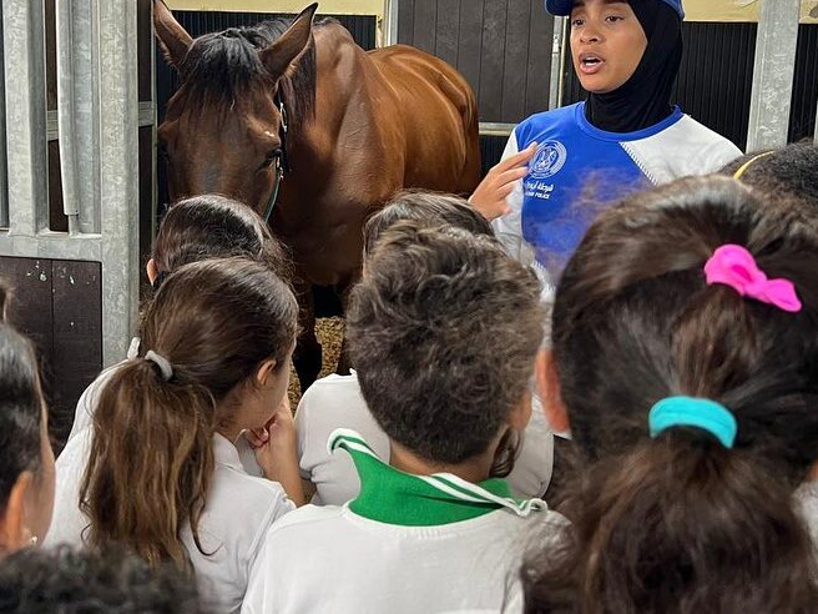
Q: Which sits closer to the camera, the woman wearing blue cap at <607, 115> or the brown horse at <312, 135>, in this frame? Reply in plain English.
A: In the depth comparison of the woman wearing blue cap at <607, 115> and the brown horse at <312, 135>, the closer one is the woman wearing blue cap.
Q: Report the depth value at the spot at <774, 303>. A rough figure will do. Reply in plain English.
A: The z-distance from the camera to the spot at <774, 303> is 39 inches.
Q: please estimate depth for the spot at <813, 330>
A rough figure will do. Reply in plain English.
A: The range from the camera to the spot at <813, 330> is 40 inches.
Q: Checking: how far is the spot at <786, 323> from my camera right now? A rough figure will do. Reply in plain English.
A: In camera coordinates, the spot at <786, 323> has a depth of 40 inches.
